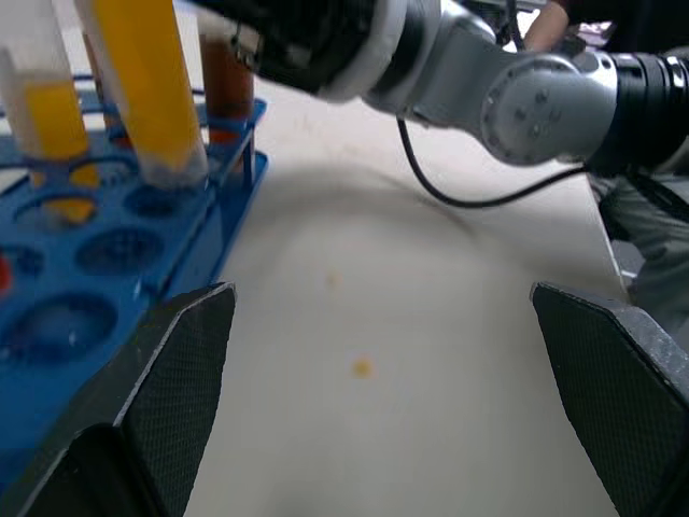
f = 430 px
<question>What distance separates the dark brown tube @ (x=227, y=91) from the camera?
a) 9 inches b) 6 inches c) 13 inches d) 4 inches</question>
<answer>a</answer>
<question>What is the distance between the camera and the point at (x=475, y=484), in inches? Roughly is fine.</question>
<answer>6 inches</answer>
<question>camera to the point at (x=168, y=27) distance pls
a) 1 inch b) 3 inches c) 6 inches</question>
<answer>c</answer>
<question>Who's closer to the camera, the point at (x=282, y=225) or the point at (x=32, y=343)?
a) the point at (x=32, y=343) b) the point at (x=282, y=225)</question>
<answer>a</answer>
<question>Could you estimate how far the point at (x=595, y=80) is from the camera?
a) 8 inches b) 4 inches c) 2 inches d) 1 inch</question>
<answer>a</answer>
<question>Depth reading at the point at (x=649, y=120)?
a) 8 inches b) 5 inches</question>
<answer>a</answer>
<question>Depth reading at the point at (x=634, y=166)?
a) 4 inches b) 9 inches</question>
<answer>b</answer>
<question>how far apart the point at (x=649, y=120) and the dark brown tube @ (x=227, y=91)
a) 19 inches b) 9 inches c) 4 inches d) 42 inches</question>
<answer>b</answer>
